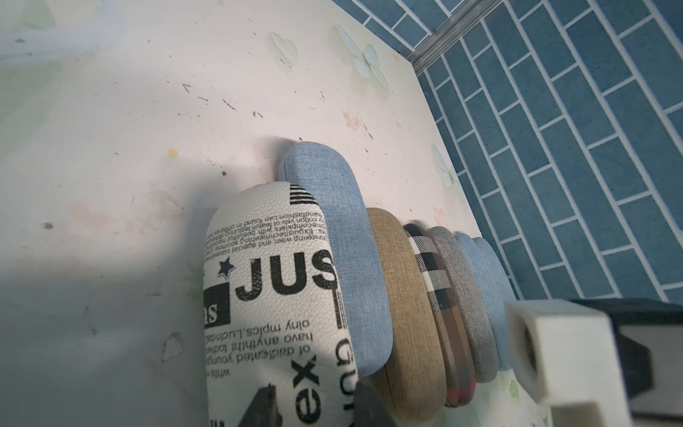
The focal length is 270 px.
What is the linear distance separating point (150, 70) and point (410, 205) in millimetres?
301

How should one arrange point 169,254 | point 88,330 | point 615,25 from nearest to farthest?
point 88,330, point 169,254, point 615,25

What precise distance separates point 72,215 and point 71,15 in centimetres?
11.4

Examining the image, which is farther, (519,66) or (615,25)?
(519,66)

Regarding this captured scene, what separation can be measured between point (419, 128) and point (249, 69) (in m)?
0.342

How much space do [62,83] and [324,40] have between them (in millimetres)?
297

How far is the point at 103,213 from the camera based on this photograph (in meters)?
0.123

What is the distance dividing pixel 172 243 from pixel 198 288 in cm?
2.7

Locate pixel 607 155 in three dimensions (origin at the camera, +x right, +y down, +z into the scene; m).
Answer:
(0.416, -0.084, 0.489)

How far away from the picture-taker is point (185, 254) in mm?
143

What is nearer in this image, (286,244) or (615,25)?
(286,244)

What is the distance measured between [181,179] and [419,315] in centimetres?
17.7

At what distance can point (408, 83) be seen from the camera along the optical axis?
56.2 cm

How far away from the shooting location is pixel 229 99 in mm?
210

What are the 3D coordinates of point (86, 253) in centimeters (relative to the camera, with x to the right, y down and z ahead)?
(-11.6, 1.7, 11.2)

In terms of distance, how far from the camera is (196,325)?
13.4 centimetres

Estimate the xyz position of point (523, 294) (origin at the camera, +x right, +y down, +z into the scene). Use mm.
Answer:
(345, 148, 555)

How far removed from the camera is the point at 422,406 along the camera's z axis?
17.5 cm

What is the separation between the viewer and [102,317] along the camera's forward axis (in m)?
0.108

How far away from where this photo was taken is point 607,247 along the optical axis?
0.485 metres

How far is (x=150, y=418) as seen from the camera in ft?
0.349

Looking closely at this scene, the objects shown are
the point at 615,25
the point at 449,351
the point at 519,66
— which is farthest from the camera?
the point at 519,66

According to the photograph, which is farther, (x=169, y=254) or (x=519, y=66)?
(x=519, y=66)
